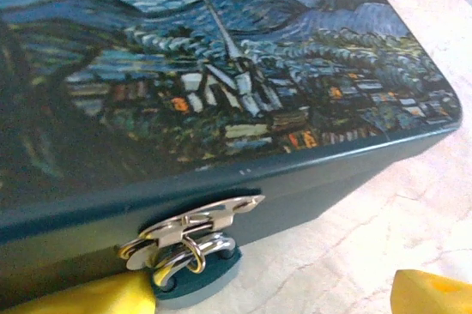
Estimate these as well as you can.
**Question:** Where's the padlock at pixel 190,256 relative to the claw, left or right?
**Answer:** Left

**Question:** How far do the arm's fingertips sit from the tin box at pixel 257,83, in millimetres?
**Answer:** 56 millimetres

